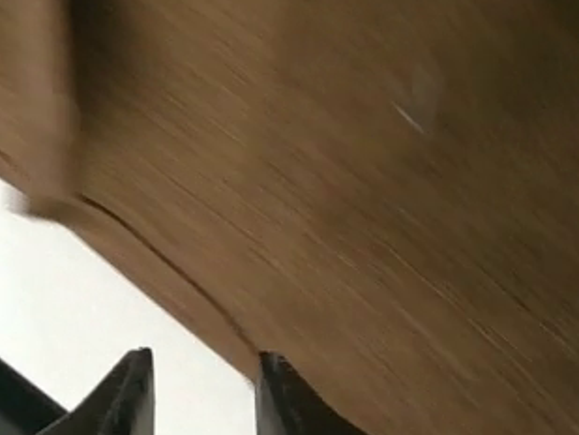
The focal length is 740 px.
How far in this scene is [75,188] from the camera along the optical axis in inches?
9.32

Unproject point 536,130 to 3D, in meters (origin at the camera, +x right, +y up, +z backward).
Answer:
(0.046, 0.016, -0.144)

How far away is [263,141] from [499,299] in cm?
6.7

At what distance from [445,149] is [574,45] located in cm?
3.2

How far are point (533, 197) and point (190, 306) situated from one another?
0.114 m

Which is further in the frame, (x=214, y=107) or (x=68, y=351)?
(x=68, y=351)

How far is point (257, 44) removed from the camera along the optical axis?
0.174 metres

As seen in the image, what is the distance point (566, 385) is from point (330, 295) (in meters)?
0.060

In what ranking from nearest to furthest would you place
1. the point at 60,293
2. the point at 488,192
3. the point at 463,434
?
the point at 488,192, the point at 463,434, the point at 60,293

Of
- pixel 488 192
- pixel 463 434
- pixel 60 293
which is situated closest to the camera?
pixel 488 192

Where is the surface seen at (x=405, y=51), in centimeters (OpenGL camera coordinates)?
(2.3, 3.4, -15.4)

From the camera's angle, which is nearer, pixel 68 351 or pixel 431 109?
pixel 431 109

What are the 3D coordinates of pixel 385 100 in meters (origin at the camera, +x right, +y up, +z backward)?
(0.020, 0.025, -0.161)

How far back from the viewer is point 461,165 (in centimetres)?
15.6

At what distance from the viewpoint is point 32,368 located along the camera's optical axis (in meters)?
0.318

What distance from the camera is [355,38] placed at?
16.0 cm

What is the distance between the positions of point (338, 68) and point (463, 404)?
8.5 centimetres

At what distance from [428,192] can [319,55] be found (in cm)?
3.8

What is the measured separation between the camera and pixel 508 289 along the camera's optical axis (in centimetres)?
16.0

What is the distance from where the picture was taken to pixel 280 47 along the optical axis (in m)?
0.171

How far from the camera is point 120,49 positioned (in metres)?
0.199

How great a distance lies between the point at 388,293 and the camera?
18.0cm

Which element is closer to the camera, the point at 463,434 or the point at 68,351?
the point at 463,434
